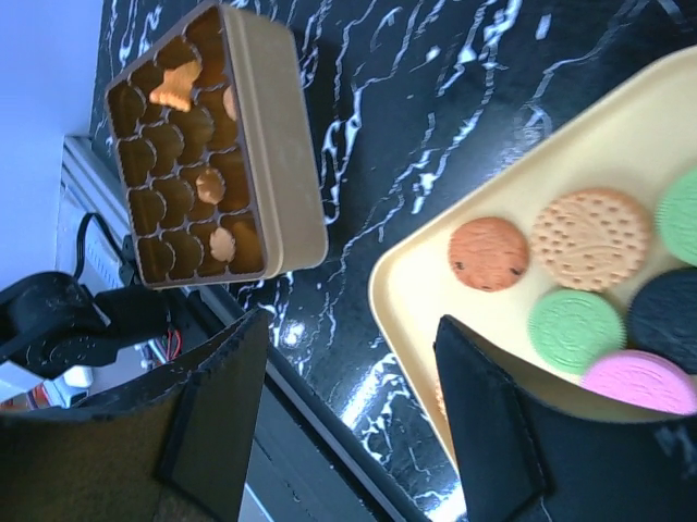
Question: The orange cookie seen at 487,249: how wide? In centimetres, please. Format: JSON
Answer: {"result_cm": 4.2}

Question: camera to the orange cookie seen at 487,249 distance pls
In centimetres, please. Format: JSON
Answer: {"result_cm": 22.9}

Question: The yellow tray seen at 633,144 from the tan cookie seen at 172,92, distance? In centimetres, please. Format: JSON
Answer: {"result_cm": 28.5}

